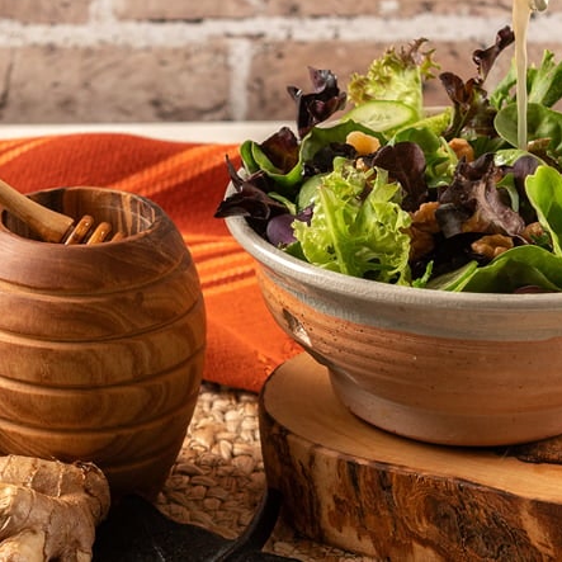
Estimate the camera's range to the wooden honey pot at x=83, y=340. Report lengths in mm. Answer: About 726 mm from the camera.
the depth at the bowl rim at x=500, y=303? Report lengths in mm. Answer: Its depth is about 682 mm.
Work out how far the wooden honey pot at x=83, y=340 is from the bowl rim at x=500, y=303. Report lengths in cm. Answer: About 13.9 cm apart.
